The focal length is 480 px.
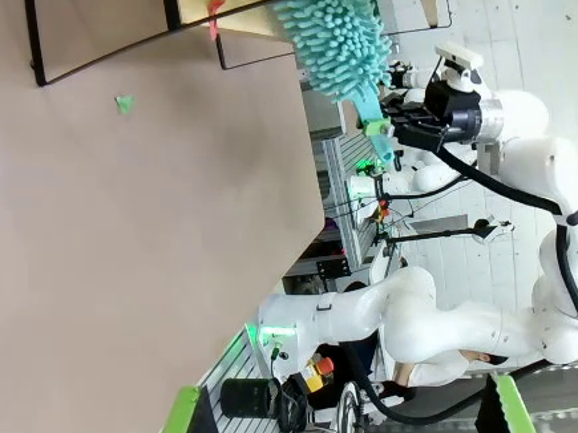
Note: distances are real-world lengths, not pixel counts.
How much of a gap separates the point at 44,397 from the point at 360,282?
1884mm

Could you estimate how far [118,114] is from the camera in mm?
497

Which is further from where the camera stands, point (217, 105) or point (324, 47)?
point (217, 105)

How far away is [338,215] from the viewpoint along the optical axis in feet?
6.783

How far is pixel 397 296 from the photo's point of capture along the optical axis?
0.977 metres

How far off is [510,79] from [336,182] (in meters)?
1.793

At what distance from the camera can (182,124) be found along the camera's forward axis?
2.038 ft

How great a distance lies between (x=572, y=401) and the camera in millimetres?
3005

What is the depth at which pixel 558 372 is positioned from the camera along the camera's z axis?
335.8cm

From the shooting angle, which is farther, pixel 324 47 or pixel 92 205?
pixel 324 47

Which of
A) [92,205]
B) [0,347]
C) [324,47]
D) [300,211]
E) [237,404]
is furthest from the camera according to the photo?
[300,211]

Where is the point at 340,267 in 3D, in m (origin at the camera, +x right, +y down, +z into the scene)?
(0.231, 0.228, 2.132)

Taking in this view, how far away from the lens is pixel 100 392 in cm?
41.3

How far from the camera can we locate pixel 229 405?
0.878m

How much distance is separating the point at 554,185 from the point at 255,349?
688mm

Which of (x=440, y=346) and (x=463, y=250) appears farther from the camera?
(x=463, y=250)

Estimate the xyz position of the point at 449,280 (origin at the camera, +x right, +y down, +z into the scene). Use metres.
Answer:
(1.233, 0.487, 3.532)

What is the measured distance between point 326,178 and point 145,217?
159.1cm

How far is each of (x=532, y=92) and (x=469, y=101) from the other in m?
2.774

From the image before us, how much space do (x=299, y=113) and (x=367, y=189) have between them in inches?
43.60

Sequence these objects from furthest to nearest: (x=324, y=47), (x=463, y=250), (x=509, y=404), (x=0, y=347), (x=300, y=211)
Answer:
(x=463, y=250)
(x=300, y=211)
(x=324, y=47)
(x=0, y=347)
(x=509, y=404)

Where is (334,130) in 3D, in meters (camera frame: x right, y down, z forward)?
(0.182, -0.355, 1.962)

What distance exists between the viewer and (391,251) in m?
2.551
